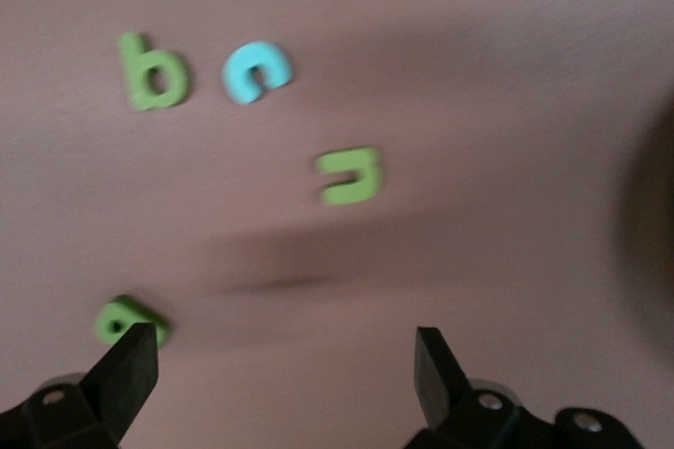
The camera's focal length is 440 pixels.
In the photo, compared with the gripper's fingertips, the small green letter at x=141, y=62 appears higher.
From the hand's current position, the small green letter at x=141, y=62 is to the left.
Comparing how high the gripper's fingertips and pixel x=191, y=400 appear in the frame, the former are higher.
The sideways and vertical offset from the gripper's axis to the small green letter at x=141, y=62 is 6 cm to the left and 11 cm up.
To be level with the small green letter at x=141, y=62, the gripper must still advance 3 cm.
